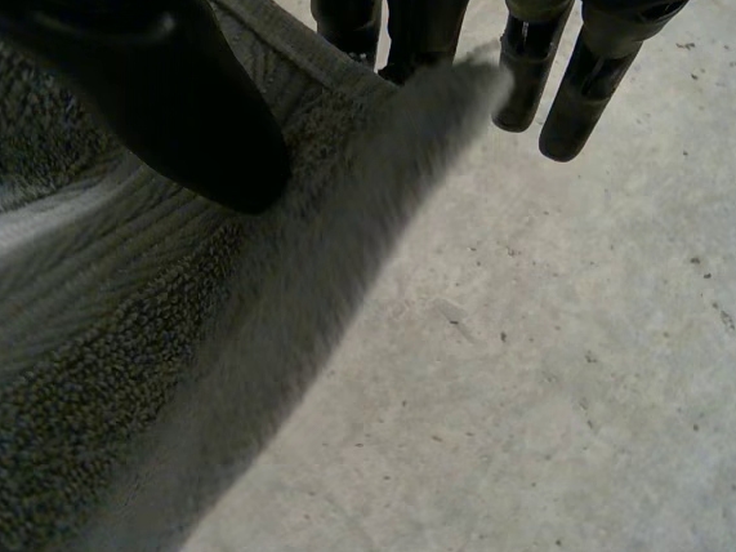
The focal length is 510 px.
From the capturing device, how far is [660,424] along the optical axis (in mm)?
616

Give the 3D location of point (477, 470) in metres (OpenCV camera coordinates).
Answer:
(0.133, 0.237, 0.620)

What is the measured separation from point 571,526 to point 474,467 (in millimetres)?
128

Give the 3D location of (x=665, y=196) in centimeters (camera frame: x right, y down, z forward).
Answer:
(39.6, -10.6, 67.8)

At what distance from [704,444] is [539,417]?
193mm

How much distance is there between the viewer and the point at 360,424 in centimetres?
64.2

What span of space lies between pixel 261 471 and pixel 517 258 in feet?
1.410

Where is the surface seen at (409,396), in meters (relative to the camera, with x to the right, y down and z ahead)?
(0.052, 0.153, 0.645)

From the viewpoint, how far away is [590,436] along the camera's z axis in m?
0.619

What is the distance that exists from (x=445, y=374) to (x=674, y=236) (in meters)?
0.351

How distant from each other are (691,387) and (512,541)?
0.287m

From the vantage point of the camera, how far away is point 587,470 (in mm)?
611

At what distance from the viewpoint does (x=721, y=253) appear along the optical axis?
657 millimetres

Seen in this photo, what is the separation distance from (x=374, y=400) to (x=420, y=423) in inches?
2.54

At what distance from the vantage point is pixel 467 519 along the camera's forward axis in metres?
0.609

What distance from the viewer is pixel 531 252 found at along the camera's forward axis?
67.3 cm

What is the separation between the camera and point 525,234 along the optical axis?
26.74 inches

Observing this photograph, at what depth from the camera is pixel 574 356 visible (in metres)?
0.641
